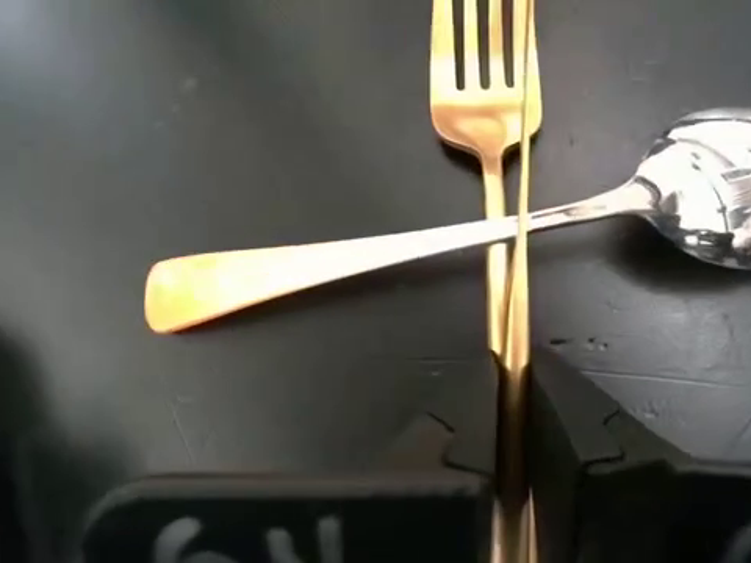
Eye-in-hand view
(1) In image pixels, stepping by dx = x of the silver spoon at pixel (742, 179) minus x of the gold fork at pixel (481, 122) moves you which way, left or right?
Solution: right
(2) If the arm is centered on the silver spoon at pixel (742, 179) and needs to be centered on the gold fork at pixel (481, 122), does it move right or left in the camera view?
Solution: left
